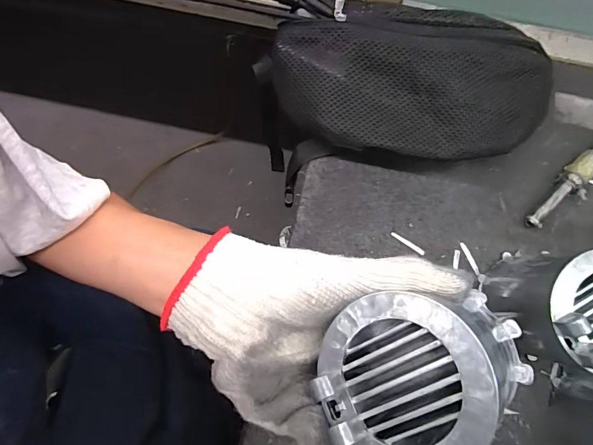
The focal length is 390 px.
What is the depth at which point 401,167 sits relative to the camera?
40.1cm

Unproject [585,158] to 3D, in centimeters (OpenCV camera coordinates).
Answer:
(28.7, -6.4, 39.2)

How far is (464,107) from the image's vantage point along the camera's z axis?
13.70 inches

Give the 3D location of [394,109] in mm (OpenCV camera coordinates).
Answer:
(88, -102, 354)

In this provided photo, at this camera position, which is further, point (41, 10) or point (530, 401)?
point (41, 10)

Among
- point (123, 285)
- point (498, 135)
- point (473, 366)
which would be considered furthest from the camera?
point (498, 135)

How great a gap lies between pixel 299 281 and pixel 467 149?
0.741ft

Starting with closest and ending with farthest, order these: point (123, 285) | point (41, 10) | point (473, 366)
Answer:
1. point (473, 366)
2. point (123, 285)
3. point (41, 10)

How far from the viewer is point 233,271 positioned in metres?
0.217

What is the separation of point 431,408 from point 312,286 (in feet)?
0.264

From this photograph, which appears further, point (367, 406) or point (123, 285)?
point (123, 285)

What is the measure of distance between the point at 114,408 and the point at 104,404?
0.042 feet

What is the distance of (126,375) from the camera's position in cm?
41.3

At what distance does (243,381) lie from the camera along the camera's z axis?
0.209 m

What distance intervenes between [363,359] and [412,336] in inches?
1.16

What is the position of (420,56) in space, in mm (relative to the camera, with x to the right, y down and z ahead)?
(109, -147, 347)

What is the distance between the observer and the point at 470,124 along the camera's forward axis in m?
0.349

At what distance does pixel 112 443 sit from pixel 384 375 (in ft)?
1.129

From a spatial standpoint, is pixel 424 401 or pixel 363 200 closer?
pixel 424 401

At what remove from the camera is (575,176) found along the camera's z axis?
0.384 metres

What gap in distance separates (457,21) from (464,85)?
56mm

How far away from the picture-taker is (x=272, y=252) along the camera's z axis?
0.735 feet

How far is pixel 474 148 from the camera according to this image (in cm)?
35.0
